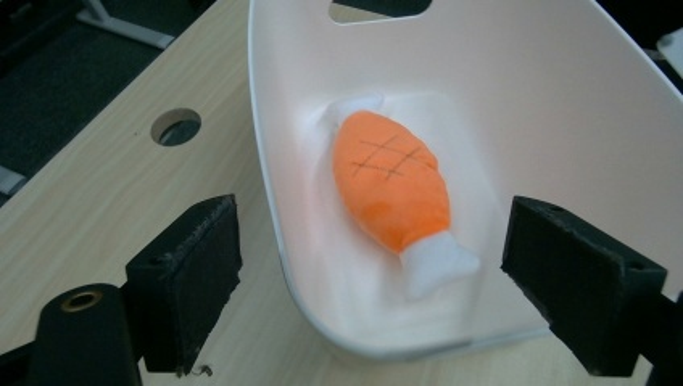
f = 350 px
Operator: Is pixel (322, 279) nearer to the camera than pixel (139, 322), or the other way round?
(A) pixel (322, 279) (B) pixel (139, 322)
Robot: (B) pixel (139, 322)
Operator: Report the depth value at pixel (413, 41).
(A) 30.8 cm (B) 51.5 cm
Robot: (A) 30.8 cm
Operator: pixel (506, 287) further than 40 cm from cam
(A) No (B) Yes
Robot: (A) No
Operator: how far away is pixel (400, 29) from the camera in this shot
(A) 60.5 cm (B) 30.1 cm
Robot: (B) 30.1 cm
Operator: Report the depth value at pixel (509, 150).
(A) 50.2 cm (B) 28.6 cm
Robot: (B) 28.6 cm
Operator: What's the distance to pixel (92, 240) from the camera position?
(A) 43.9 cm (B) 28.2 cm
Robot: (B) 28.2 cm
